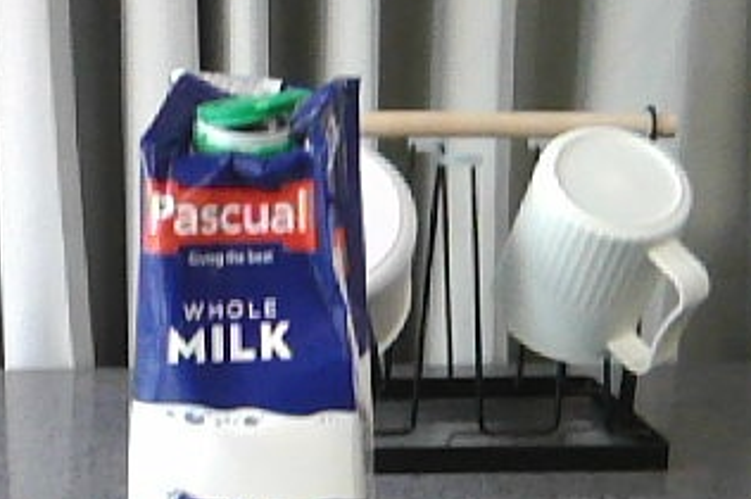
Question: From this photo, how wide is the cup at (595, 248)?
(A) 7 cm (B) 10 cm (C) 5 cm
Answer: B

